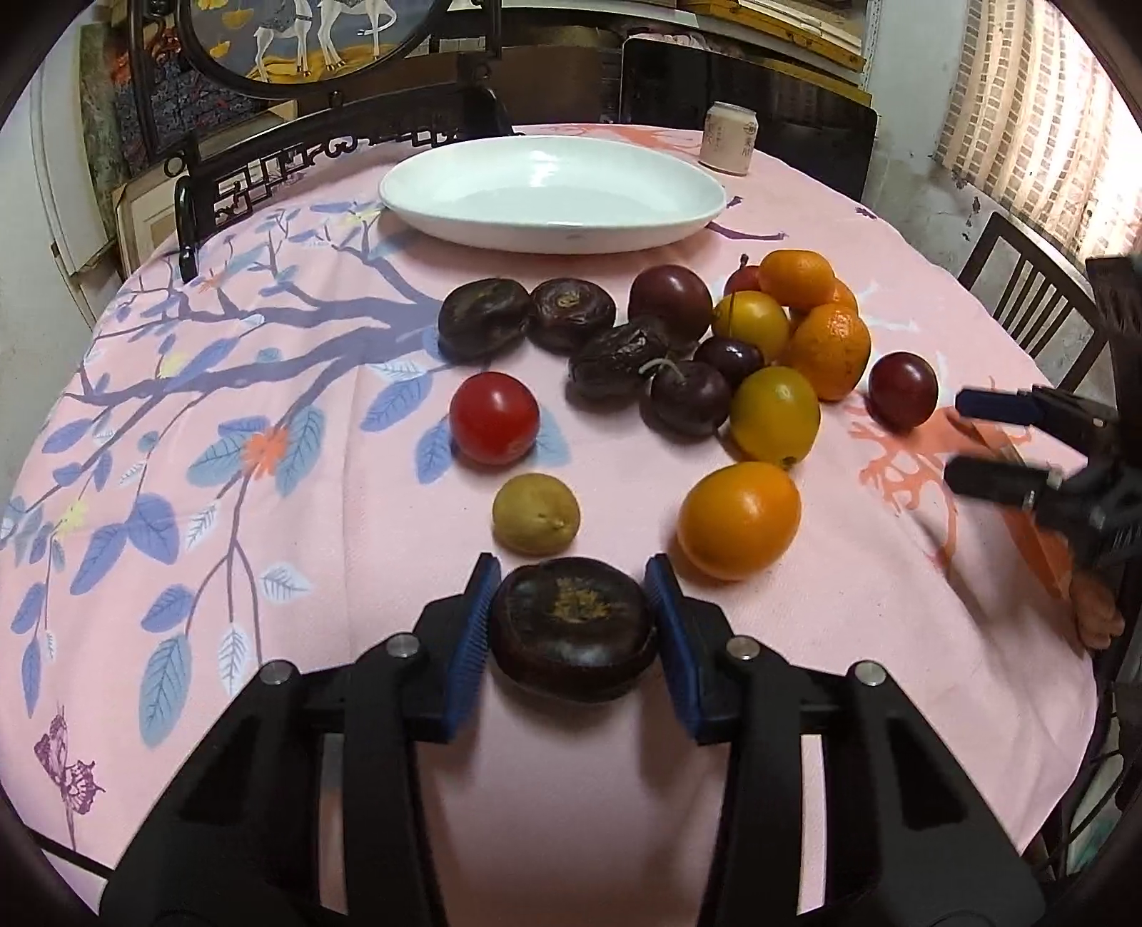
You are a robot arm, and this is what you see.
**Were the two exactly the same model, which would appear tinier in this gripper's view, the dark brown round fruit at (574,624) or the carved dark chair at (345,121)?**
the carved dark chair

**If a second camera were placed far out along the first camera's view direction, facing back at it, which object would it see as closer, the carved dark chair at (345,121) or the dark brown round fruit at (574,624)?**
the carved dark chair

